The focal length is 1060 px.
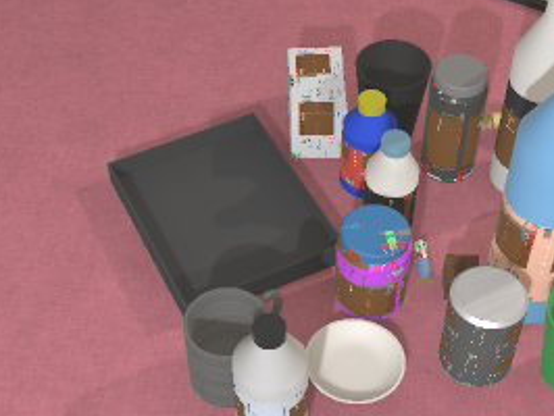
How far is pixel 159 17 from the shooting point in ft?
4.813

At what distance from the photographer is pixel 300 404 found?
0.971 m

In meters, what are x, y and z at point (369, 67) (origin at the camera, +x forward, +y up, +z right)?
(1.272, 0.167, 0.110)

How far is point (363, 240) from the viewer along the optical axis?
1058 millimetres

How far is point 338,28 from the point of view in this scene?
144.8cm

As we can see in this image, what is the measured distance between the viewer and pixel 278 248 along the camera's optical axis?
1.190 metres

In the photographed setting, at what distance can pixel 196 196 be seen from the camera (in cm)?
124.3

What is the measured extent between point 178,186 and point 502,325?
0.440m

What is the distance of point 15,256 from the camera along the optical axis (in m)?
1.189

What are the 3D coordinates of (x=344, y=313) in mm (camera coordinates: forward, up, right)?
(1134, -112, 72)

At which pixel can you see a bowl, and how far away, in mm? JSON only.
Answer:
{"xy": [355, 360], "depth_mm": 1090}

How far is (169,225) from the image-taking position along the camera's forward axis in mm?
1213

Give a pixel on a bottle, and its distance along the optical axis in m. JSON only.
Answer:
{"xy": [271, 390], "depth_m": 0.930}

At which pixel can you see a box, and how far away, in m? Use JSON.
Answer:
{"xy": [315, 102], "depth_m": 1.240}
